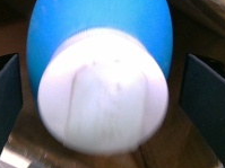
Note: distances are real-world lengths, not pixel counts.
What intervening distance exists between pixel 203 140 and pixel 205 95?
47 millimetres

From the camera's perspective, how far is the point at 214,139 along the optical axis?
88 millimetres

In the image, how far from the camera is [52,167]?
0.115 m

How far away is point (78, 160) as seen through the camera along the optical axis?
12.9 centimetres

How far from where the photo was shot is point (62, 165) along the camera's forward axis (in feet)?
0.394

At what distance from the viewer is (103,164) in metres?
0.139

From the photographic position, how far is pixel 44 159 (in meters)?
0.115

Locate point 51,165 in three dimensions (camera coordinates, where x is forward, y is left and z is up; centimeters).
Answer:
(11.6, 2.9, -3.8)

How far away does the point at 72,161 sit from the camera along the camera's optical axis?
12.6 centimetres

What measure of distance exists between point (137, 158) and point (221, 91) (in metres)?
0.089

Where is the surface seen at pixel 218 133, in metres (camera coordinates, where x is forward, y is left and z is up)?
(0.086, -0.034, -0.016)

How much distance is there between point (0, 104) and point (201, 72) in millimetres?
71

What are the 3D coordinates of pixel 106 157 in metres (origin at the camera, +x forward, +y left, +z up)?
(0.145, 0.004, -0.042)

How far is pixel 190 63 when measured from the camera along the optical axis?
0.326 ft

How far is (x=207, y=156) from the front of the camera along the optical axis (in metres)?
0.126

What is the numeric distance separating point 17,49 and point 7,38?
0.040ft
